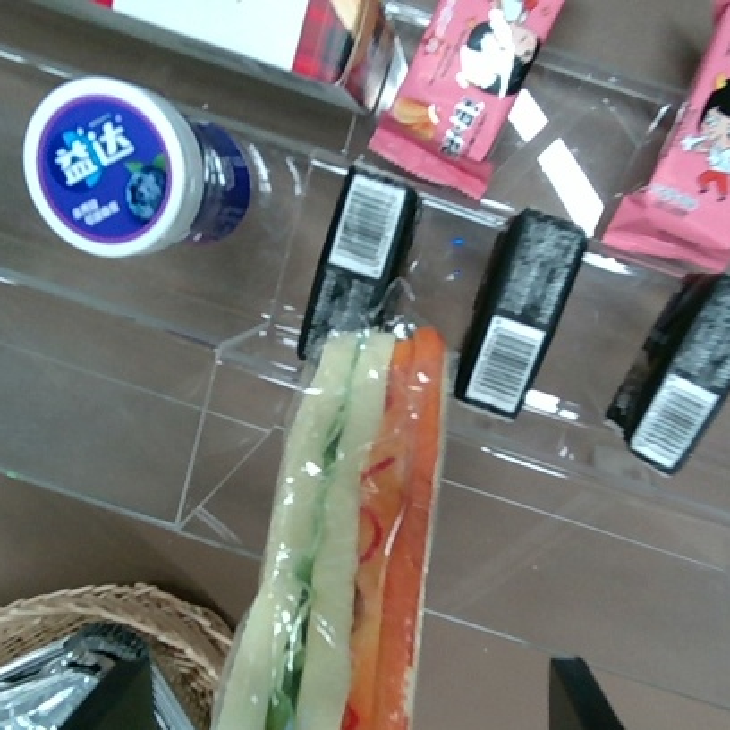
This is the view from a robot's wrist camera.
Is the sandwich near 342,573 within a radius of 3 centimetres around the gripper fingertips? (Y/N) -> N.
